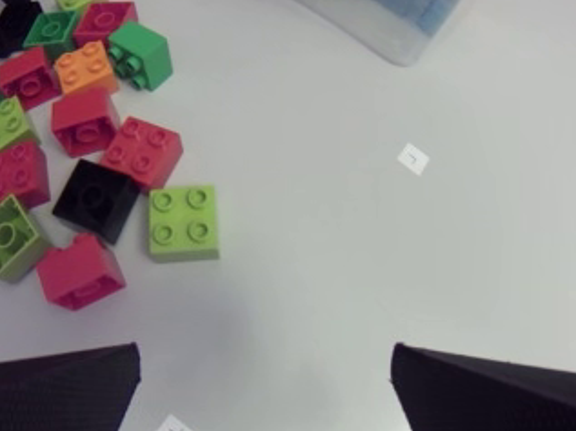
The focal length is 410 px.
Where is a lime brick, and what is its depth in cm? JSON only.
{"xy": [182, 220], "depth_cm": 18.6}
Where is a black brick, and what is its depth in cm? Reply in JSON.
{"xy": [95, 200], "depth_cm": 18.8}
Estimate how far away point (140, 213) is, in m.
0.206
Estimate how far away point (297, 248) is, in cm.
20.6
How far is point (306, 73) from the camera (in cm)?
23.7
